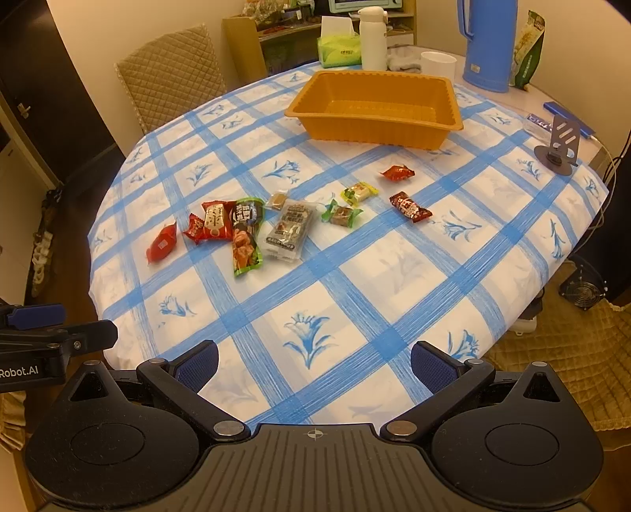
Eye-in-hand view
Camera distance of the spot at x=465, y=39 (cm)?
93.6 centimeters
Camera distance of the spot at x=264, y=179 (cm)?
43.2 centimeters
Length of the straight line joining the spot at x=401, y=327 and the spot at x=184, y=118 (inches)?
27.8 inches
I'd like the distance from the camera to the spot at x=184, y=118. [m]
0.628 meters
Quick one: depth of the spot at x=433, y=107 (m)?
0.492 meters
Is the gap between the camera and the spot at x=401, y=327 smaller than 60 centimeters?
Yes
